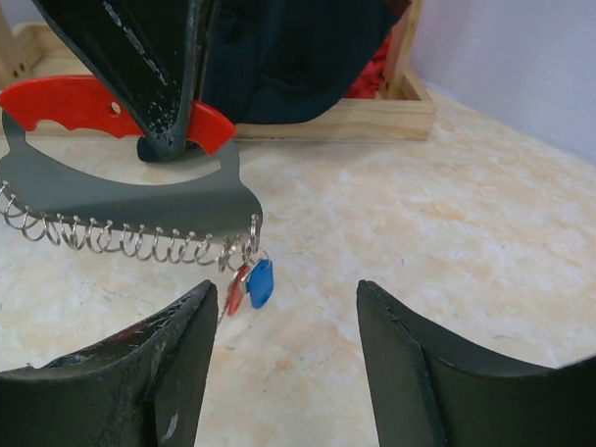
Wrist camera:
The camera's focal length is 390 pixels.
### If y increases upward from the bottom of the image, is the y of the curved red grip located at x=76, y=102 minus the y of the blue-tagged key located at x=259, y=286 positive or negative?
positive

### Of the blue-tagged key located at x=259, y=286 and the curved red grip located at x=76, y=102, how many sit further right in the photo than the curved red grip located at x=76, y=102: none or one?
one

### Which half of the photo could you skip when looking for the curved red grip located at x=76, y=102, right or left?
right

